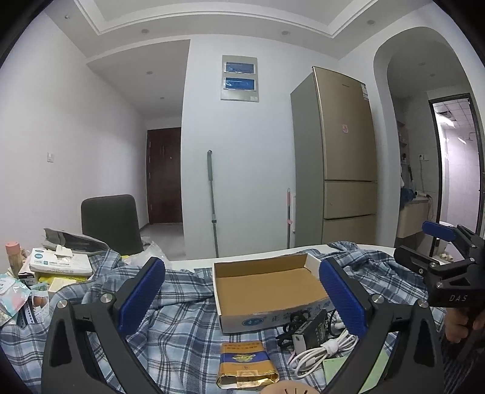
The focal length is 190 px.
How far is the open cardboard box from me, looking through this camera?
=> 336 millimeters.
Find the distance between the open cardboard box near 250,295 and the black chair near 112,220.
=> 896 millimeters.
